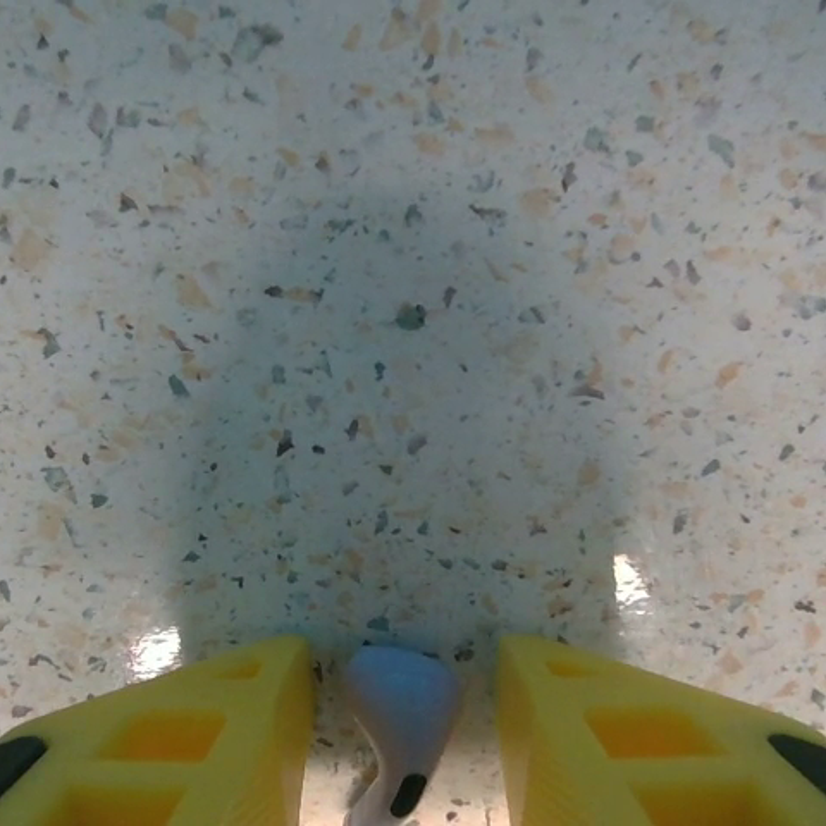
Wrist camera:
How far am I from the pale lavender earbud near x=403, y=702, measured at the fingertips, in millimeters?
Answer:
~7 mm
